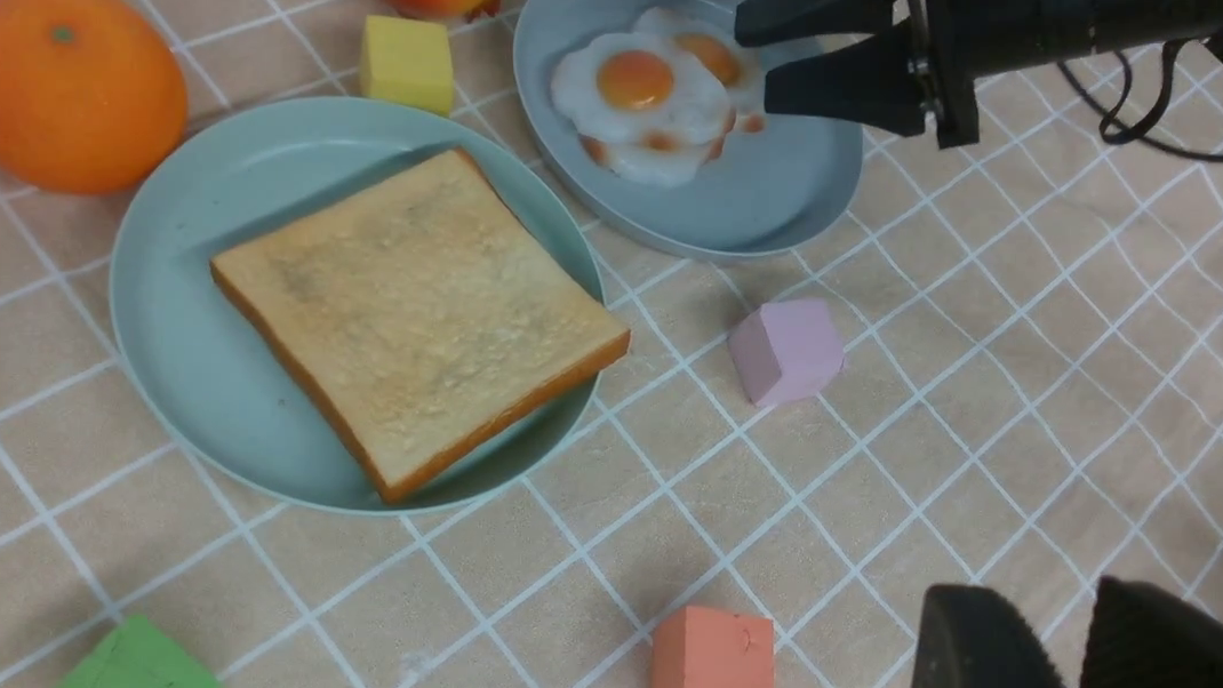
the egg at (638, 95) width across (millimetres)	94
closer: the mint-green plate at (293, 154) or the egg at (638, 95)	mint-green plate
